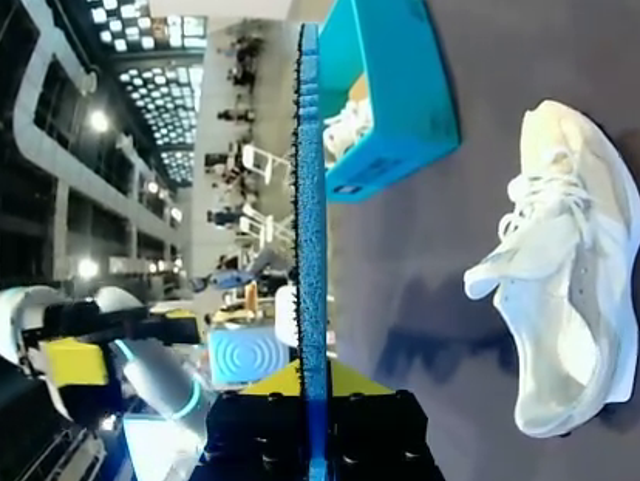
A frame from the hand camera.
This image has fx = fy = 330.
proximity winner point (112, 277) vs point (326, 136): point (326, 136)
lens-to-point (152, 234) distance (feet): 23.1
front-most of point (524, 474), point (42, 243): point (524, 474)
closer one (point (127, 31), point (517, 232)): point (517, 232)
